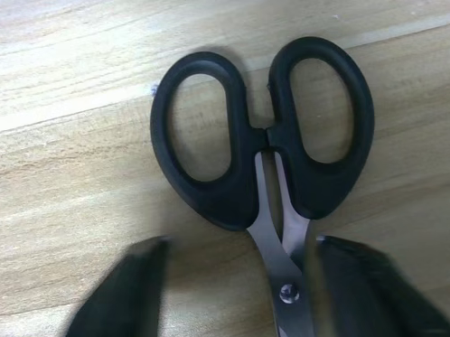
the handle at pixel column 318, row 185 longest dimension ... 5.5 cm
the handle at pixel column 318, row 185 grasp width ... 3.1 cm
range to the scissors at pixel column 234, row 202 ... 10.7 cm
